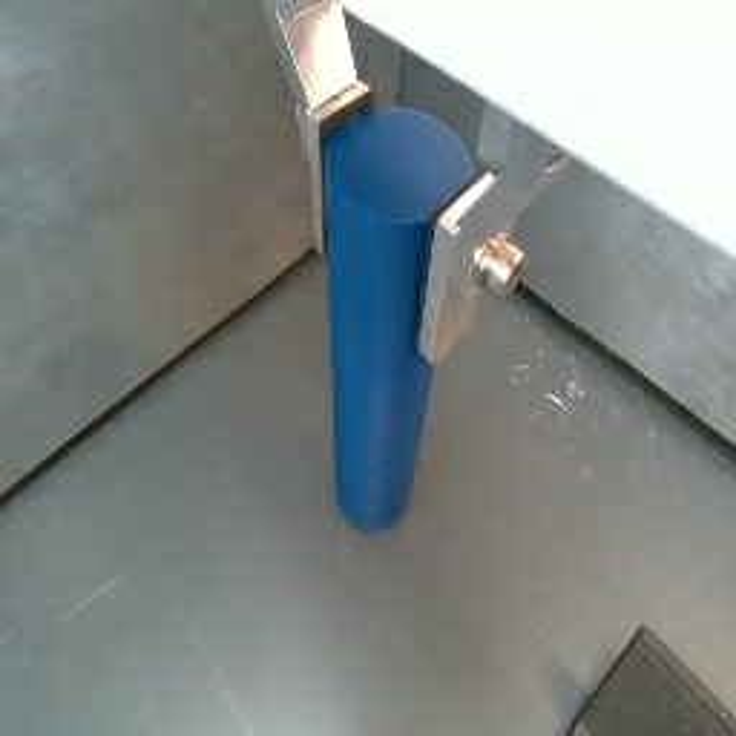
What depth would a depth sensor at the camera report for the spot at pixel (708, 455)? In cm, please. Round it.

Approximately 25 cm.

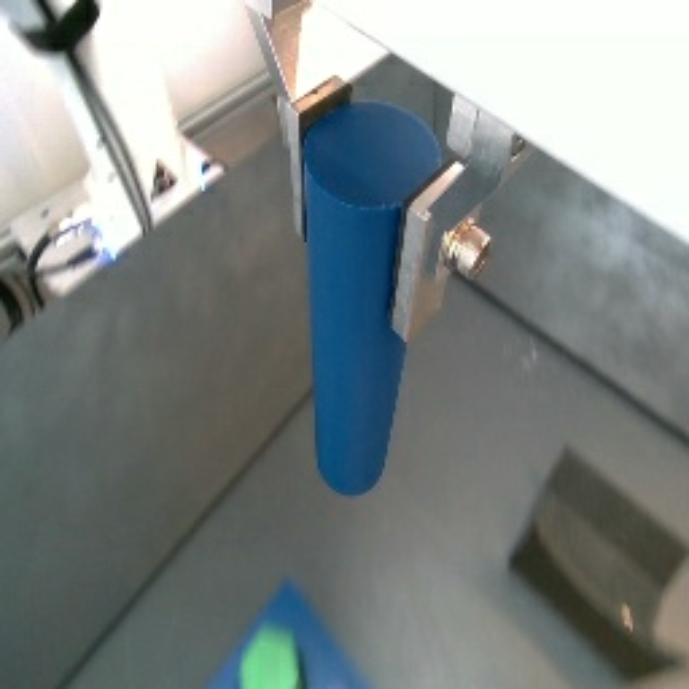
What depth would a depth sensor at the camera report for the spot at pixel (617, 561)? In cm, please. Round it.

Approximately 40 cm.

